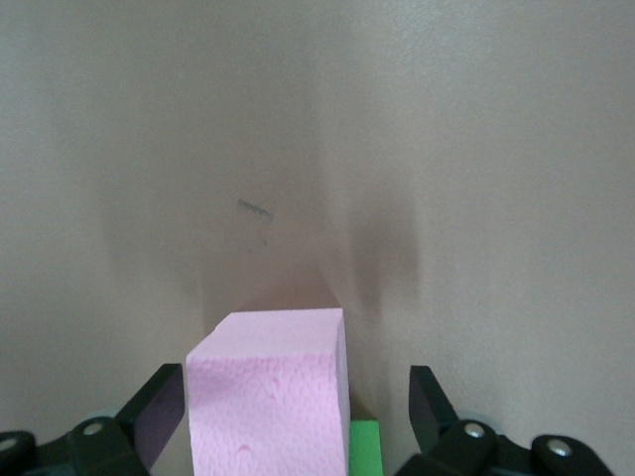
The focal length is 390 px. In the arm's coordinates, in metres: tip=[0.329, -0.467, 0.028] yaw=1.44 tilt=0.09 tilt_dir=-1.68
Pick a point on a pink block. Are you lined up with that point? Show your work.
Pink block: pixel (268, 376)
Spot straight below the gripper: (296, 387)
Gap right in the picture ~ -0.006 m
Gap up in the picture ~ 0.015 m
Picture right, in the arm's axes = (cos(yaw), sin(yaw)) = (cos(1.44), sin(1.44)) = (0.130, 0.991)
Picture up, in the arm's axes = (-sin(yaw), cos(yaw)) = (-0.991, 0.130)
Move = gap right * picture right + gap up * picture up = -0.006 * (0.130, 0.991) + 0.015 * (-0.991, 0.130) = (-0.016, -0.004) m
New position = tip + move = (0.329, -0.467) + (-0.016, -0.004) = (0.313, -0.471) m
Distance to move = sqrt((-0.016)**2 + (-0.004)**2) = 0.016 m
Lined up (within 0.02 m)? 0.016 < 0.02, so yes
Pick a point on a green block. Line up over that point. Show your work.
Green block: pixel (364, 451)
Spot straight below the gripper: (296, 387)
Gap right in the picture ~ 0.029 m
Gap up in the picture ~ -0.041 m
Picture right, in the arm's axes = (cos(yaw), sin(yaw)) = (cos(1.44), sin(1.44)) = (0.130, 0.991)
Picture up, in the arm's axes = (-sin(yaw), cos(yaw)) = (-0.991, 0.130)
Move = gap right * picture right + gap up * picture up = 0.029 * (0.130, 0.991) + (-0.041) * (-0.991, 0.130) = (0.044, 0.023) m
New position = tip + move = (0.329, -0.467) + (0.044, 0.023) = (0.373, -0.444) m
Distance to move = sqrt(0.044**2 + 0.023**2) = 0.050 m
Lined up already (within 0.02 m)? 0.050 >= 0.02, so no
